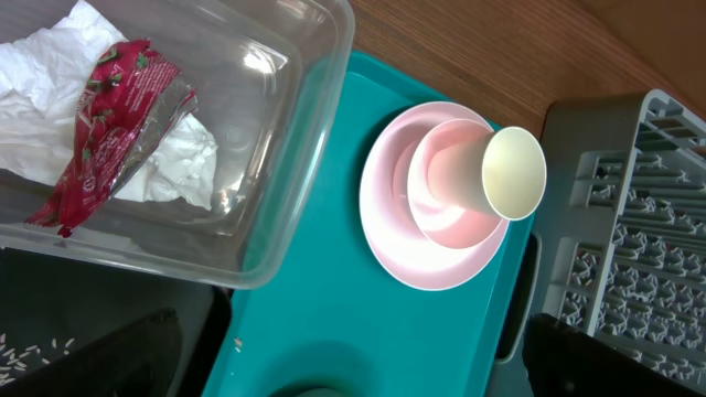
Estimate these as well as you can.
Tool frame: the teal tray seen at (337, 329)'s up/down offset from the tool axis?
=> 19 cm down
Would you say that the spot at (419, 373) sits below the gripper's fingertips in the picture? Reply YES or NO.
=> YES
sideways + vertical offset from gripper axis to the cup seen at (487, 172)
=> 11 cm right, 4 cm down
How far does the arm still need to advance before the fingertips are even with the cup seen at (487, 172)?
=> about 21 cm
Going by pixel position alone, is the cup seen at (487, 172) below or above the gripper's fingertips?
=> above
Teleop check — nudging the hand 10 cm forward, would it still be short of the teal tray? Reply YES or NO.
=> YES
